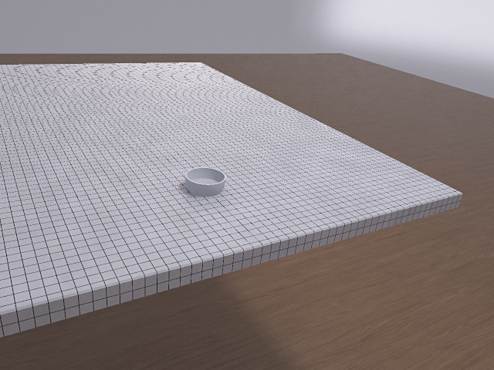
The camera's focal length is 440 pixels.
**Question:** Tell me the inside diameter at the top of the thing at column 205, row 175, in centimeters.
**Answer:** 5.6 centimeters

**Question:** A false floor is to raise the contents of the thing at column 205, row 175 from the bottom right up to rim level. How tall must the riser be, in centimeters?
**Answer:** 1.7 centimeters

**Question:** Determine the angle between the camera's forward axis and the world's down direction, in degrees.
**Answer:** 64°

